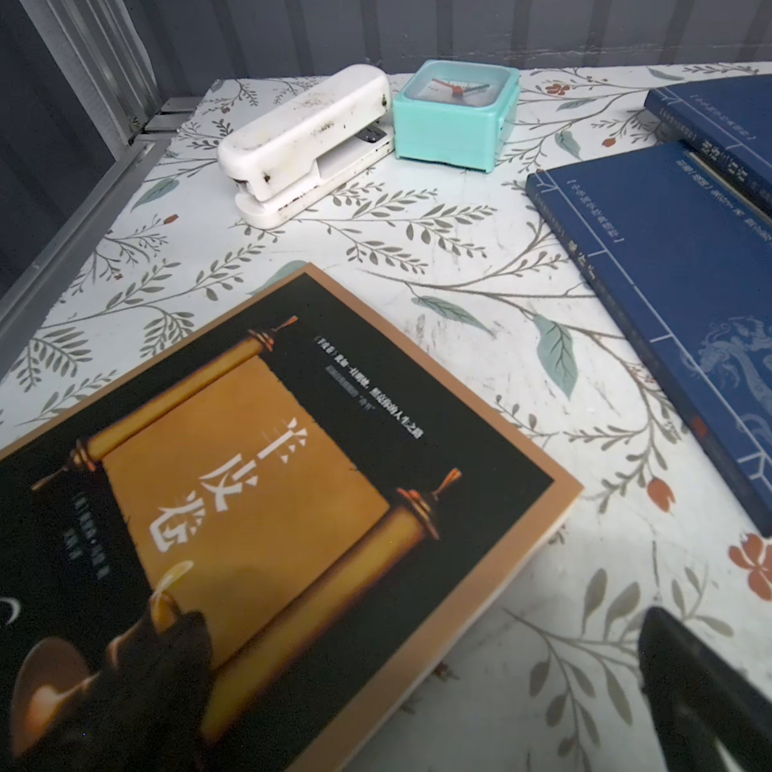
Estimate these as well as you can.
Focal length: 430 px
Q: Compared with the jaws, is the scroll-cover book near (x=231, y=507) on the left or the right? Tell me briefly.
A: Left, I think.
Q: Suppose you drive the end effector forward by 5 cm. Would you still come up short of the scroll-cover book near (x=231, y=507)? True or false?
A: false
